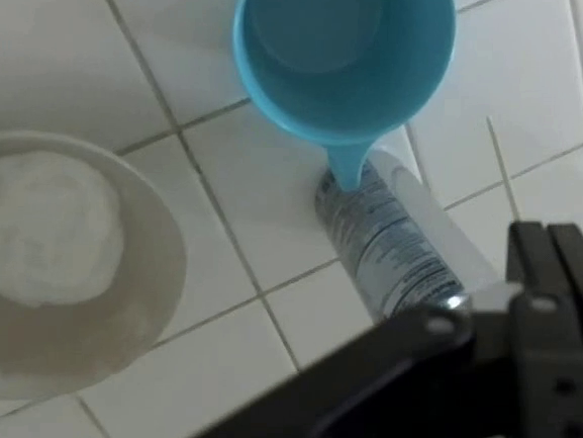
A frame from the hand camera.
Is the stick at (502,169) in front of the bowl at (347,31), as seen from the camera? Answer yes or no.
No
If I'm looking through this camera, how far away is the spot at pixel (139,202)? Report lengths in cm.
Approximately 37.4 centimetres.
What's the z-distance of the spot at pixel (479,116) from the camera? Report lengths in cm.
40.8 centimetres, roughly.
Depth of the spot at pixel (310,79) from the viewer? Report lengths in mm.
I'd estimate 369 millimetres.
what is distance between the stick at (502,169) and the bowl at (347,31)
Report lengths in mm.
They're about 131 millimetres apart.
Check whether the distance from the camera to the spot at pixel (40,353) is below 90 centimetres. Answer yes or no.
Yes
